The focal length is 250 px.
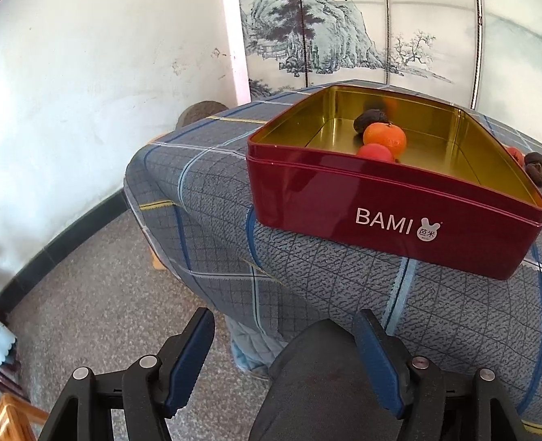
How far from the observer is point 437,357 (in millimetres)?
93

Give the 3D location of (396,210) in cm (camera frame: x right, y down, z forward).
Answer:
(5.9, -0.6, 10.8)

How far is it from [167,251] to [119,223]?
1.204 meters

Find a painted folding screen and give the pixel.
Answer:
(343, 28)

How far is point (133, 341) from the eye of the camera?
2.374 feet

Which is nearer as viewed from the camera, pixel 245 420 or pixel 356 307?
pixel 356 307

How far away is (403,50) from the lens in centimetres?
85.9

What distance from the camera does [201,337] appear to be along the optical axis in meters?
0.089

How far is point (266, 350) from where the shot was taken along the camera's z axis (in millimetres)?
503

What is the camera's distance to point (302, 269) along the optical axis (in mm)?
146

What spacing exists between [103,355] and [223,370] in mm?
489

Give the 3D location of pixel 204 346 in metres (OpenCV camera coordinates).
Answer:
(-0.028, 0.050, 0.089)

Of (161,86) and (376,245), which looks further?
(161,86)

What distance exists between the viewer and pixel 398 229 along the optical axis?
0.372ft

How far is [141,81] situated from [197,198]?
144.2 cm

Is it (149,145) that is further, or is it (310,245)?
(149,145)

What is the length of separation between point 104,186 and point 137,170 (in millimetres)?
1259

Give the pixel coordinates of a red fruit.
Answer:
(374,152)

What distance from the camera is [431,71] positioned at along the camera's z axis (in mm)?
787

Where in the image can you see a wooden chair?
(6, 438)

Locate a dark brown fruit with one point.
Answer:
(370, 119)

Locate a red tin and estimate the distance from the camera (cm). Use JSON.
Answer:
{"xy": [383, 210], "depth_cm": 11.1}
